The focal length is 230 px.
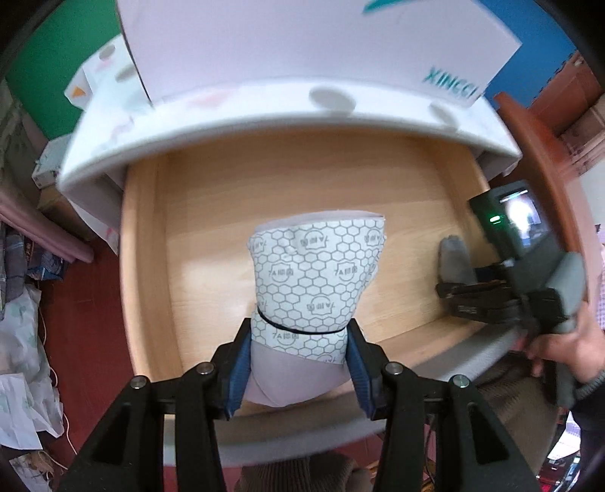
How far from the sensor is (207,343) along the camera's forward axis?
0.704 ft

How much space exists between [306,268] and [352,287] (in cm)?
2.1

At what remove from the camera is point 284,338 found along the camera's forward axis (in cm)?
9.2

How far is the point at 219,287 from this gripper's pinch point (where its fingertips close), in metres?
0.13

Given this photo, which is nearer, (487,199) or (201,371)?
(201,371)

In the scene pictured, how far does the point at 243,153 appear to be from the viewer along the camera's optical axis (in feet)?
0.88

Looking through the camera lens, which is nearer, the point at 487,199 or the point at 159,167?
the point at 487,199

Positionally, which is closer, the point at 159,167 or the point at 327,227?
the point at 327,227

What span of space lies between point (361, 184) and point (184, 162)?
231 mm

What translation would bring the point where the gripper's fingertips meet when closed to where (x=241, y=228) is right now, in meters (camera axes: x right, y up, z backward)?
(-0.063, 0.070, -0.117)

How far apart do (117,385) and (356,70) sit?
32.39 inches

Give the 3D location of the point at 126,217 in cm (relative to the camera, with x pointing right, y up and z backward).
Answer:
(-15.0, 3.8, -15.7)

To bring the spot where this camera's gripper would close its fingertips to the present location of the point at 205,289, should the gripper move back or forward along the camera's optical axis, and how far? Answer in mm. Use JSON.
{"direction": "forward", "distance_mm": 97}

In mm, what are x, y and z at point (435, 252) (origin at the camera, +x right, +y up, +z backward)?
(187, 12, -279)

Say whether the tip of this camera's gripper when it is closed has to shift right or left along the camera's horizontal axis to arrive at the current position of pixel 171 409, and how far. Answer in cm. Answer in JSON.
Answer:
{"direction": "left", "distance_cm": 4.4}

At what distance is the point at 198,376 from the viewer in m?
0.07

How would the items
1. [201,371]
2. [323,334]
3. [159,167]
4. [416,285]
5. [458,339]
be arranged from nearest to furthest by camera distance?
[201,371] → [323,334] → [458,339] → [159,167] → [416,285]

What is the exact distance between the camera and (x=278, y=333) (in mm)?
92

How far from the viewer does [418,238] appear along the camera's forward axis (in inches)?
10.97

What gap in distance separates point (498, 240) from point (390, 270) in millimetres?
138

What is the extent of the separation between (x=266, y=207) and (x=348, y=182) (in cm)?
10.9

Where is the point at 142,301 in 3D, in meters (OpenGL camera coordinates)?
(-0.126, -0.032, -0.154)

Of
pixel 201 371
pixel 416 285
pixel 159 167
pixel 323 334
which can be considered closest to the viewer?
pixel 201 371

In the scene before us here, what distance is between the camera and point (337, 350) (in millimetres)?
96

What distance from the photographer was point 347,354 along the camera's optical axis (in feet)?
0.33

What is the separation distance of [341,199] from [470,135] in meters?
0.17

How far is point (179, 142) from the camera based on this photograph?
113 mm
